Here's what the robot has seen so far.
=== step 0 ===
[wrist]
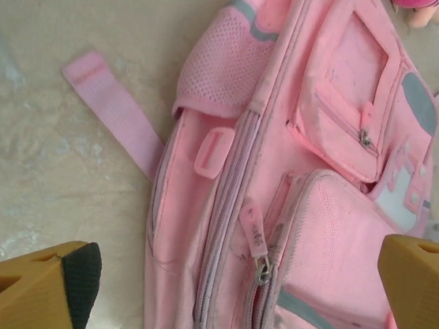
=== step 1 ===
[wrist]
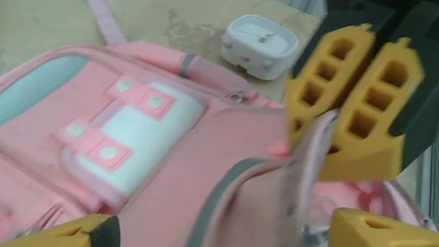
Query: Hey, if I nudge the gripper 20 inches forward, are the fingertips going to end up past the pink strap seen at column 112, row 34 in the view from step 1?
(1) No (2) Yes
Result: (2)
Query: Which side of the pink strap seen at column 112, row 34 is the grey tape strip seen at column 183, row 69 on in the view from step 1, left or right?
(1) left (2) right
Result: (2)
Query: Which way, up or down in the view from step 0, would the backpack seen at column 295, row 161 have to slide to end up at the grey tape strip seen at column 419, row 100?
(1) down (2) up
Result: (2)
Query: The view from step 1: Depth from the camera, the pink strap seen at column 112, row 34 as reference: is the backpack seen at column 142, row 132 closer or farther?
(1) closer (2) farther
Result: (1)
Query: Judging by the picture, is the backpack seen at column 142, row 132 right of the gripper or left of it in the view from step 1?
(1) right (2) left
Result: (2)
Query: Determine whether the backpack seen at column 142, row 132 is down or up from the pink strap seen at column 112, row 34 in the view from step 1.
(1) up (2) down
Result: (2)
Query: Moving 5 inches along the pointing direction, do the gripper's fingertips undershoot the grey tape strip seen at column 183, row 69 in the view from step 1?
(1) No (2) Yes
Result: (2)
